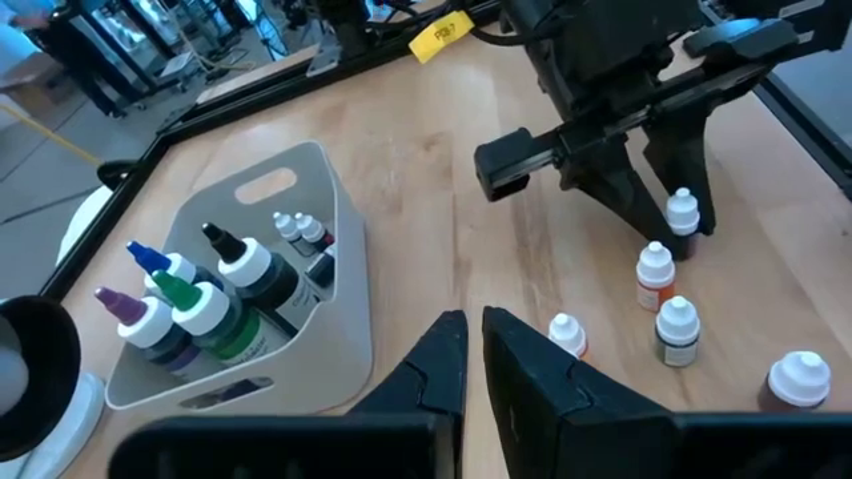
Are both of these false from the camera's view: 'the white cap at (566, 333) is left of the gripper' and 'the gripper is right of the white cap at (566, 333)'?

yes

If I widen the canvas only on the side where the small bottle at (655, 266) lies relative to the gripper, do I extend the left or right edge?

right

